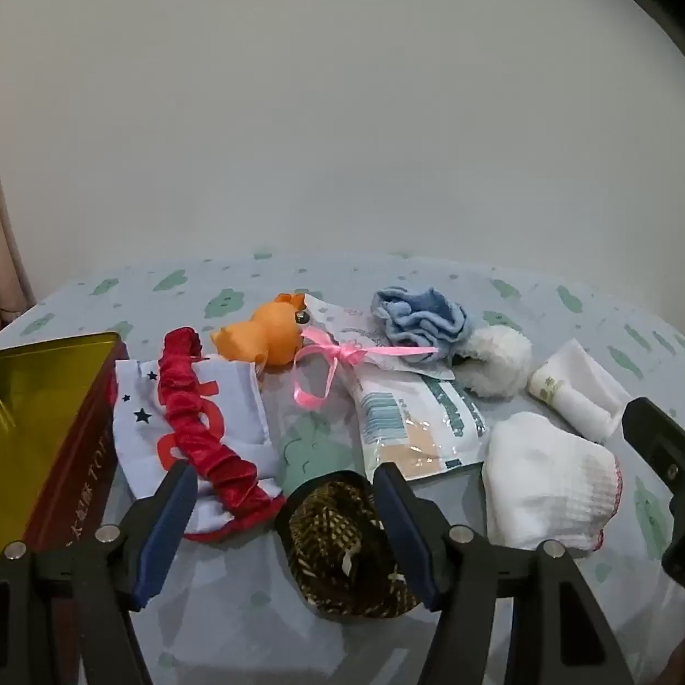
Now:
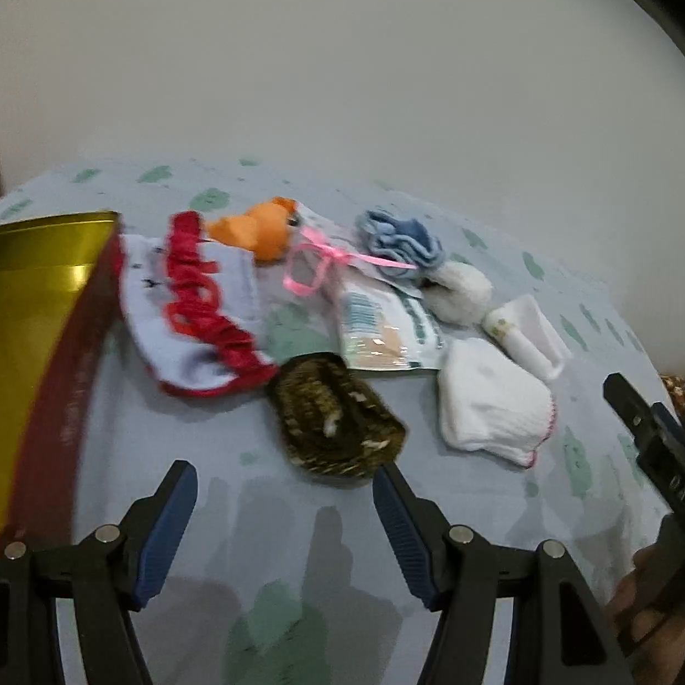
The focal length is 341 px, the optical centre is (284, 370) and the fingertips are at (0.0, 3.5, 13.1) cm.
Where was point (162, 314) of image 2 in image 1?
[154, 450]
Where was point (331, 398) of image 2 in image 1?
[347, 529]
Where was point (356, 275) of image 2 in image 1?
[374, 370]
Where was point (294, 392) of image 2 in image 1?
[305, 527]
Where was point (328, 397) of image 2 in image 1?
[344, 529]
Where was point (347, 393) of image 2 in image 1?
[368, 520]
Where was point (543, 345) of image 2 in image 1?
[597, 395]
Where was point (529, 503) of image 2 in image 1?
[600, 589]
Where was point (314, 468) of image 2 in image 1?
[332, 610]
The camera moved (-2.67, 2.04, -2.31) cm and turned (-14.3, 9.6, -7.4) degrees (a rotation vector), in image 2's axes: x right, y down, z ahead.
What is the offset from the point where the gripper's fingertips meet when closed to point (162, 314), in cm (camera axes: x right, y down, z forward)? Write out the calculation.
In image 1: (154, 450)
Lens distortion: small
Without the rotation = (154, 450) rotated by (14.3, -9.6, 7.4) degrees = (83, 344)
Shift in x = 83 - 162 = -79 px
Pixels from centre = 83 - 284 = -201 px
Depth = (focal length · move right - pixels from centre · move ahead) / shift = (341 · (-2.67) - (-201) · (-2.31)) / (-79) = (-910.47 - 464.31) / (-79) = -1374.78 / (-79) = 17.4 cm
Right of the camera ≈ -6.6 cm
Down from the camera ≈ -3.0 cm
From the fingertips = (right, down, depth) - fingertips = (-6.6, -3.0, 17.4) - (0.0, 3.5, 13.1) = (-6.6, -6.5, 4.3) cm
Between the fingers? no
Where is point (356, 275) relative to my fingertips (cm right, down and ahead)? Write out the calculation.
In image 1: (374, 370)
Lens distortion: small
Without the rotation = (374, 370) rotated by (14.3, -9.6, 7.4) degrees = (321, 293)
Shift in x = 321 - 356 = -35 px
Pixels from centre = 321 - 284 = 37 px
Depth = (focal length · move right - pixels from centre · move ahead) / shift = (341 · (-2.67) - 37 · (-2.31)) / (-35) = (-910.47 - (-85.47)) / (-35) = -825 / (-35) = 23.6 cm
Right of the camera ≈ 5.2 cm
Down from the camera ≈ -6.9 cm
From the fingertips = (right, down, depth) - fingertips = (5.2, -6.9, 23.6) - (0.0, 3.5, 13.1) = (5.2, -10.4, 10.5) cm
Between the fingers? no
